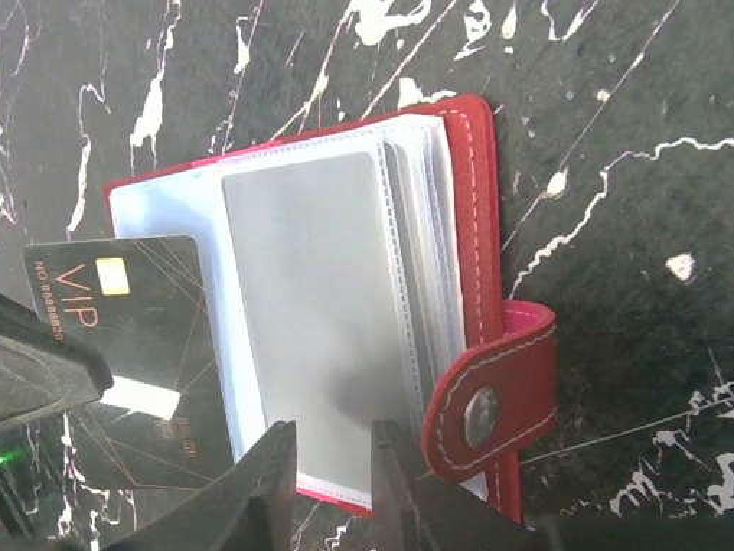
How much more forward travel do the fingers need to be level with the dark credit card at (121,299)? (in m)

0.051 m.

